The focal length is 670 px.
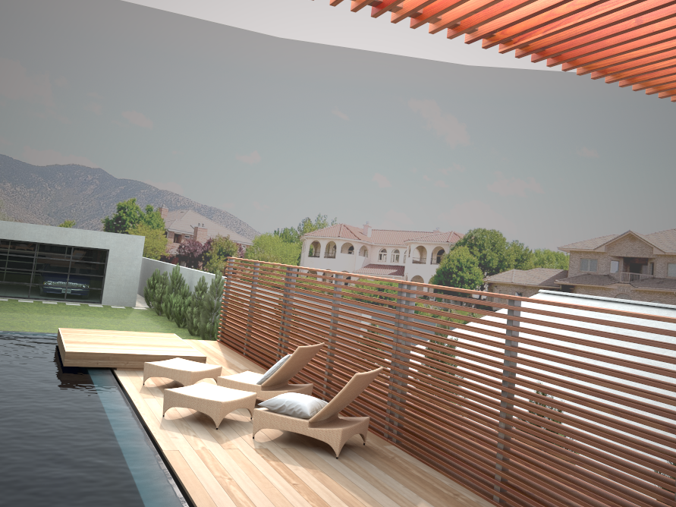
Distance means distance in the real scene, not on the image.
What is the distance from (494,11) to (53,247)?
25.3 meters

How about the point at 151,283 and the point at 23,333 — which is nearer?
the point at 23,333

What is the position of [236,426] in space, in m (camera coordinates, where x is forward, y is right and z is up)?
(7.47, -1.09, -1.85)

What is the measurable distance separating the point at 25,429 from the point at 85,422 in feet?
2.03

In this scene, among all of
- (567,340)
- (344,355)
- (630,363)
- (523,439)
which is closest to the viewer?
(630,363)

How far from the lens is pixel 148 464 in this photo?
5979mm

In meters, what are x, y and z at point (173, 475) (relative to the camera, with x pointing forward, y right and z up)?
(9.35, -2.20, -2.95)

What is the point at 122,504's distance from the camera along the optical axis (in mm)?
5036

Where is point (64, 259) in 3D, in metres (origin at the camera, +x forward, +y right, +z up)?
(25.74, -10.36, -0.22)

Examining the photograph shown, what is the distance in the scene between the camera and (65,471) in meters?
5.58

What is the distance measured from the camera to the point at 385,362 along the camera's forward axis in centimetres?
781

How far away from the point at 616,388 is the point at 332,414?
3.22 m

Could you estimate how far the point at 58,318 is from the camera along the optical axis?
2042cm

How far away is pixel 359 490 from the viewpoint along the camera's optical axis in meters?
5.83

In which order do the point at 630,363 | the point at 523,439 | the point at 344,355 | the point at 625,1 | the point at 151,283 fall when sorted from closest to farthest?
the point at 625,1, the point at 630,363, the point at 523,439, the point at 344,355, the point at 151,283

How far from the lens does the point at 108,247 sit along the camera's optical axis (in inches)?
1034

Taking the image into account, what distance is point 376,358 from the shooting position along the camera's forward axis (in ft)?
26.4

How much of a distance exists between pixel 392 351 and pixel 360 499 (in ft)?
7.16

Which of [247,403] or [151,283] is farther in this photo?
[151,283]

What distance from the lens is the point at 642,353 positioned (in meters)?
4.57

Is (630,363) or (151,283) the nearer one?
(630,363)

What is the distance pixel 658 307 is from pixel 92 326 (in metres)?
14.7

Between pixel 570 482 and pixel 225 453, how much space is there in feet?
10.1
